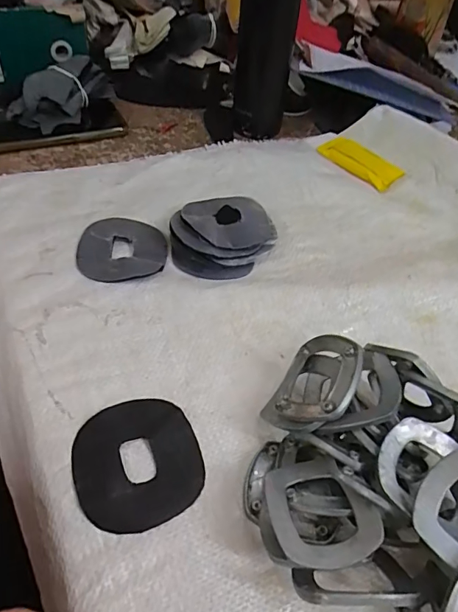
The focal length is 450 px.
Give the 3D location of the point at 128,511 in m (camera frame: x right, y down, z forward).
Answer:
(-0.059, 0.120, 0.266)

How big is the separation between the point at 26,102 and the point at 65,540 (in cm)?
45.9

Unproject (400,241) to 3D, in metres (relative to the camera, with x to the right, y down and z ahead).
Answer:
(0.176, -0.066, 0.467)

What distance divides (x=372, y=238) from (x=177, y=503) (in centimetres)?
32.4

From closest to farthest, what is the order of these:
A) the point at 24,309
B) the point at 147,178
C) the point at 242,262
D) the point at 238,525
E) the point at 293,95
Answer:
1. the point at 238,525
2. the point at 24,309
3. the point at 242,262
4. the point at 147,178
5. the point at 293,95

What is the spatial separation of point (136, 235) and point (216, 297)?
0.103 m

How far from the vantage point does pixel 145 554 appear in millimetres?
254

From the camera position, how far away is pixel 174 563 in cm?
25.3

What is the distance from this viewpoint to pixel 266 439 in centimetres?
30.5

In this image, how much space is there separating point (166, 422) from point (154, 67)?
1.839 ft

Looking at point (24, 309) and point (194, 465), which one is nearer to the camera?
point (194, 465)

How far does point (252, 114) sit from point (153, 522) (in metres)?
0.472

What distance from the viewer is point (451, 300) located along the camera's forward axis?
399 millimetres

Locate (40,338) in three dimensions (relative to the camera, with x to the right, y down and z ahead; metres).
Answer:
(-0.141, 0.024, 0.340)

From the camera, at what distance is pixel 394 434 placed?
0.871ft

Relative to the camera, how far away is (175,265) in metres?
0.410

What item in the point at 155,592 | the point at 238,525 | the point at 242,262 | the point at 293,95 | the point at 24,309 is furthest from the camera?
the point at 293,95

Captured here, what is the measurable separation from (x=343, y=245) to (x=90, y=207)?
9.94 inches

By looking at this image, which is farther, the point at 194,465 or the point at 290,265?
the point at 290,265

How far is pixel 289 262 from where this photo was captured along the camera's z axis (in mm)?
428

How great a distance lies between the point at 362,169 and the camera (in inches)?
21.38

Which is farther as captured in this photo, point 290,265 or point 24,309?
point 290,265

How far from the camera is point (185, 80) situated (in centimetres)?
66.2
